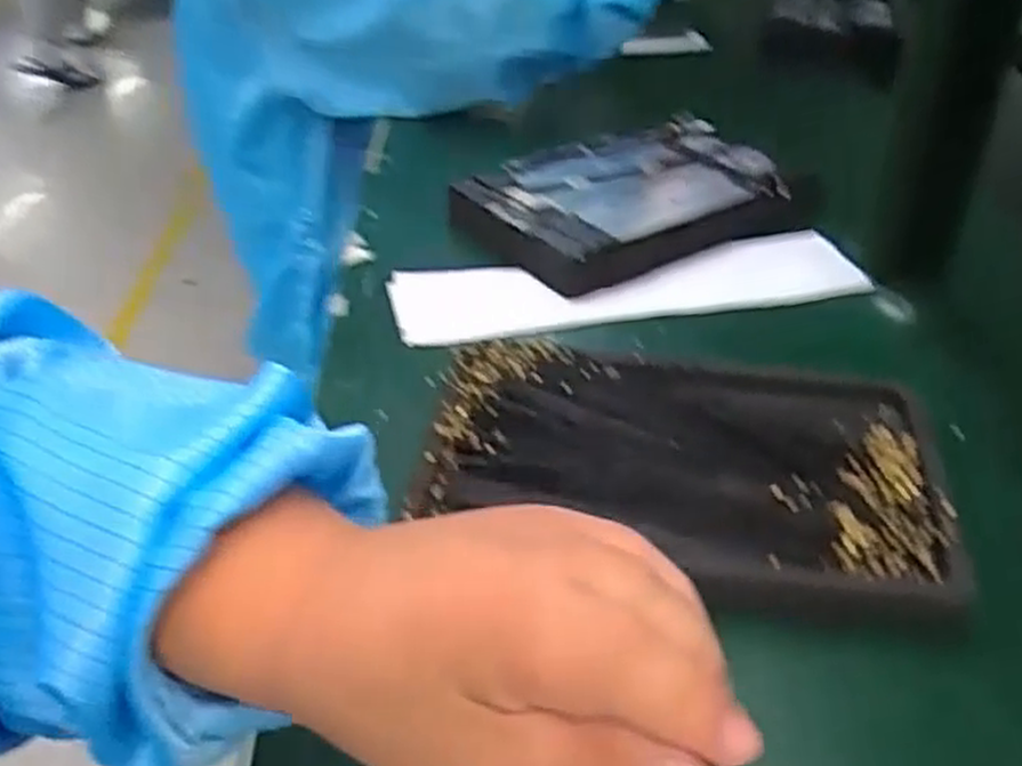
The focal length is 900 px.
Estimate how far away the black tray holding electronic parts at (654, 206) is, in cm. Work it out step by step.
Edge pixels: (449, 218), (815, 190)
True size ~ 26.9 cm
Size in the image = sqrt((815 - 449)**2 + (218 - 190)**2) = 367 px
Distance = focal length * true size / size in the image = 900 * 26.9 / 367 = 66.0 cm
